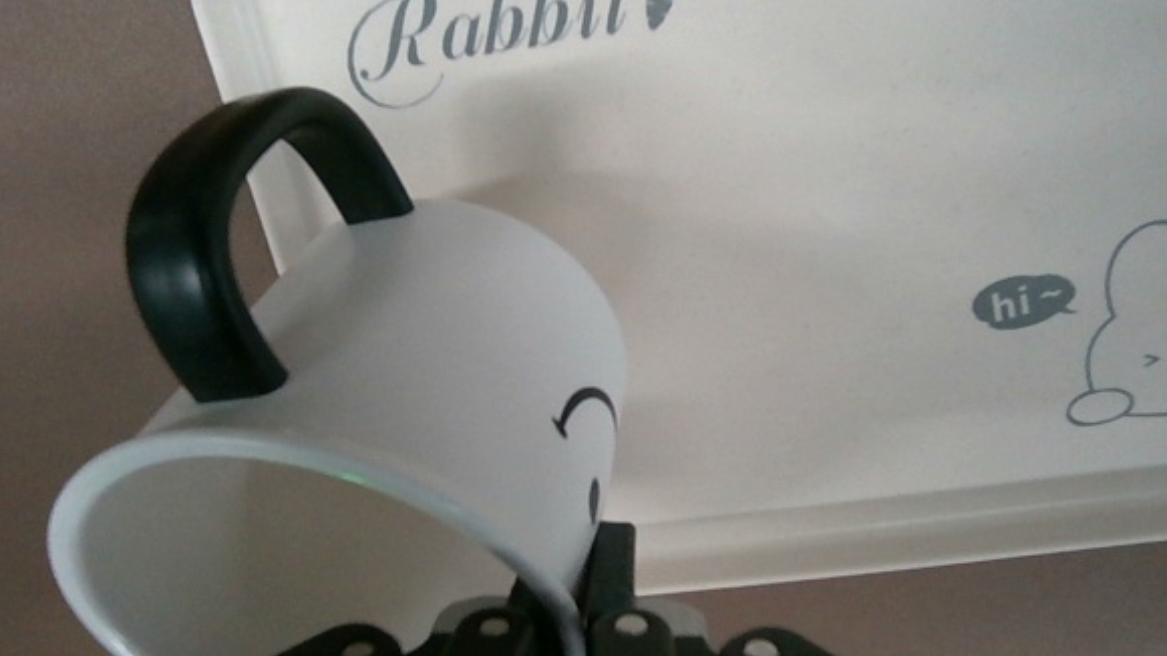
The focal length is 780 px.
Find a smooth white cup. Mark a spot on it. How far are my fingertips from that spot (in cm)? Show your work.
Where the fingertips would meet: at (581, 593), depth ≈ 16.4 cm
Smooth white cup: at (425, 465), depth ≈ 11.2 cm
Forward = object depth − fingertip depth = 11.2 − 16.4 = -5.2 cm
Right of the fingertips ≈ -1.9 cm
Down from the fingertips ≈ -3.8 cm
Distance = √(forward² + right² + down²) = √((-5.2)² + (-1.9)² + (-3.8)²) = 6.7 cm
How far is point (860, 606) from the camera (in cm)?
26.2
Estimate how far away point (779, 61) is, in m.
0.196
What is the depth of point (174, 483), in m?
0.146
